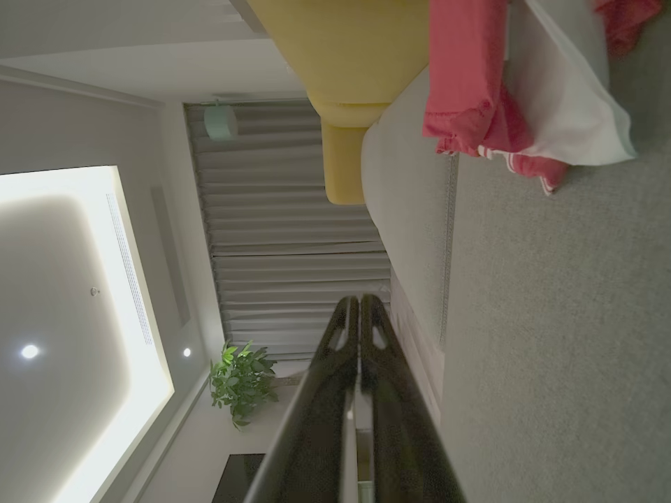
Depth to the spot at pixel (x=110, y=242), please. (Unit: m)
~2.935 m

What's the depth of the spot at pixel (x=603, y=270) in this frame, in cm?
~14.5 cm

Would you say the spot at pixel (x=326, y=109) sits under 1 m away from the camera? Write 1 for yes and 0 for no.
0

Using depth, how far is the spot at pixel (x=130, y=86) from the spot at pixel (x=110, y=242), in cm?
~120.9 cm

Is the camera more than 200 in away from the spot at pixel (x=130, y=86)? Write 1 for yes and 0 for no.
0

